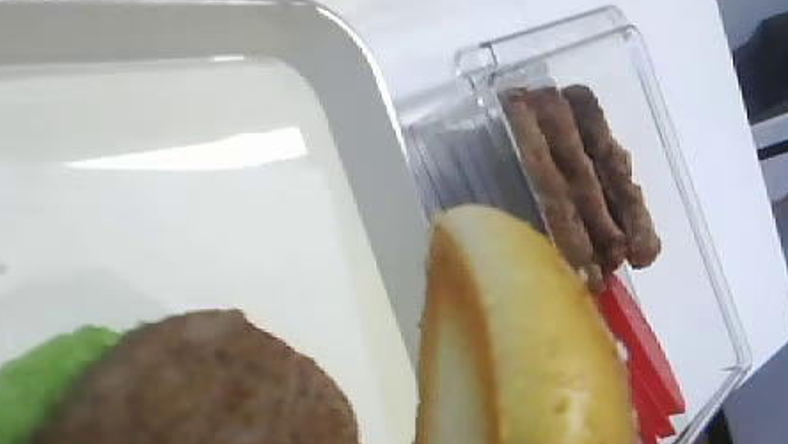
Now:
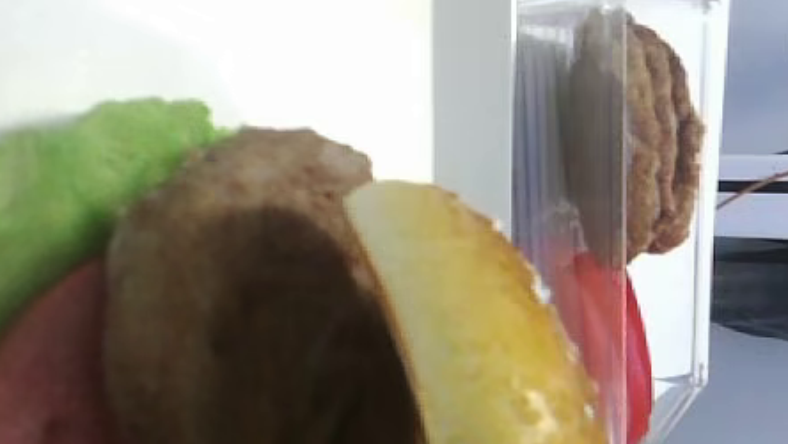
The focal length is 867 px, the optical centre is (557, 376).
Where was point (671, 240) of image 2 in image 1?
[644, 255]
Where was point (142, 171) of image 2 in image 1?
[50, 403]
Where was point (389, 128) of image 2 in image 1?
[319, 266]
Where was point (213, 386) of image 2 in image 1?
out of view
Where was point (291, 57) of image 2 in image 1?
[201, 252]
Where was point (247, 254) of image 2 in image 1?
out of view
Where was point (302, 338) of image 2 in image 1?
out of view
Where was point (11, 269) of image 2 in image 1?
out of view
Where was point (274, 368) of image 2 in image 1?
out of view
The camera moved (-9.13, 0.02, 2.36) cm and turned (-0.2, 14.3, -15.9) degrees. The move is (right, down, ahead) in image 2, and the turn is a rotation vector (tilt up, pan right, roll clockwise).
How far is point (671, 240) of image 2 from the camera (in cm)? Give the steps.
In image 1: (644, 255)
Lens distortion: small
With the camera's turn undone = (644, 255) rotated by (0.2, -14.3, 15.9) degrees = (460, 250)
Parallax in x = 460 - 671 = -211 px
Pixels from centre = 460 - 557 = -97 px
Depth = (focal length * move right - pixels from centre * move ahead) / parallax = (867 * (-9.13) - (-97) * 2.36) / (-211) = (-7915.71 - (-228.92)) / (-211) = -7686.79 / (-211) = 36.4 cm
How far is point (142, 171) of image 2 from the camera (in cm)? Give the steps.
In image 1: (50, 403)
Lens distortion: small
With the camera's turn undone = (50, 403) rotated by (0.2, -14.3, 15.9) degrees = (-279, 202)
Parallax in x = -279 - 142 = -421 px
Pixels from centre = -279 - 557 = -836 px
Depth = (focal length * move right - pixels from centre * move ahead) / parallax = (867 * (-9.13) - (-836) * 2.36) / (-421) = (-7915.71 - (-1972.96)) / (-421) = -5942.75 / (-421) = 14.1 cm
